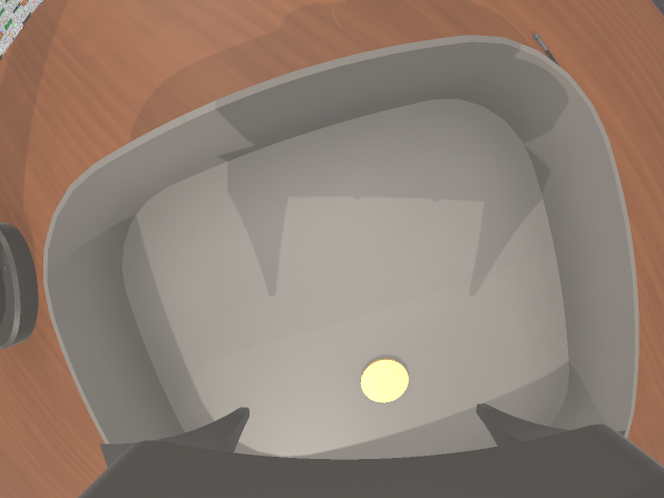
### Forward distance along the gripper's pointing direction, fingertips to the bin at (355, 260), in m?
Approximately 0.037m.

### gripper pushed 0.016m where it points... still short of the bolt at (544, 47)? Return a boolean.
true

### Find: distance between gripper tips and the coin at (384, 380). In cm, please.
The coin at (384, 380) is 3.8cm away.

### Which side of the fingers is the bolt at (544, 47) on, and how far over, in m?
0.108m to the right, roughly.

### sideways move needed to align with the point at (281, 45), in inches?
Estimate: 1.6in to the left.

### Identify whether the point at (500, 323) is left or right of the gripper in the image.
From what I can see, right.

